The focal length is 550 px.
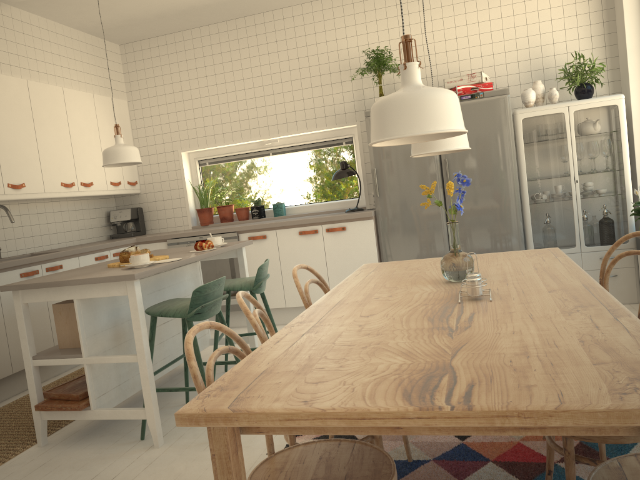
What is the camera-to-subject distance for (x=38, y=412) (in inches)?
113

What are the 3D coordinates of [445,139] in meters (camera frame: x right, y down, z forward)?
(0.46, -0.35, 2.01)

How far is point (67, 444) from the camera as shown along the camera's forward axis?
288 centimetres

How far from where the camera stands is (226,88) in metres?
5.44

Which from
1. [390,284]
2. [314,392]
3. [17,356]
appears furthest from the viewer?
[17,356]

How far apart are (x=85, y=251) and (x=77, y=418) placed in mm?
2026

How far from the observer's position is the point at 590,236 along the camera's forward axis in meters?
4.27

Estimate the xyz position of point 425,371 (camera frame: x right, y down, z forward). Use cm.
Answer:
(20, 26, 108)

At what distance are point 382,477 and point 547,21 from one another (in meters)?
4.38

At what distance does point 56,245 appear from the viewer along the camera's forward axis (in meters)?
5.03

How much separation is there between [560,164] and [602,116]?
45cm

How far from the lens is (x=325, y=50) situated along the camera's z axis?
513 centimetres

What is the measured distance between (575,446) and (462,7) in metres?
3.81

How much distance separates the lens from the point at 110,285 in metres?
2.67

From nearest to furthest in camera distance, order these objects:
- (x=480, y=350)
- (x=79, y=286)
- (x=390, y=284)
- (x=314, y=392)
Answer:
(x=314, y=392)
(x=480, y=350)
(x=390, y=284)
(x=79, y=286)

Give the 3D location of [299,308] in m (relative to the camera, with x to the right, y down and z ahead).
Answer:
(-0.18, 0.65, 4.93)

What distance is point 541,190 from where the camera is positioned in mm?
4333

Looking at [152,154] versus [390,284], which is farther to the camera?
[152,154]

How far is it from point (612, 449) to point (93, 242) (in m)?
4.66

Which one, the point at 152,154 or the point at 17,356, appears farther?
the point at 152,154

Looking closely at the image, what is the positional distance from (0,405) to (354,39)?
4041 millimetres

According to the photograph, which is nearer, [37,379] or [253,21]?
[37,379]

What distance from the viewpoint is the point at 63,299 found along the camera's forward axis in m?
2.76
